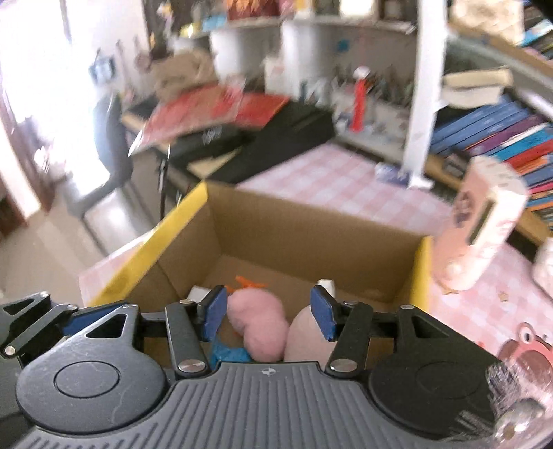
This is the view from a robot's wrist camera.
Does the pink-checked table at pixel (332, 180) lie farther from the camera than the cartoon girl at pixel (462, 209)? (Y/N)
Y
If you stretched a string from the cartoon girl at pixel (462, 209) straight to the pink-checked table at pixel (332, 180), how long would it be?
about 26.5 cm
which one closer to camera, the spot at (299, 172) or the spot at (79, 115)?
the spot at (299, 172)
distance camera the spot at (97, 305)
about 16.8 cm
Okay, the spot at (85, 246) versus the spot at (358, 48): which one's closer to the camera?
the spot at (358, 48)
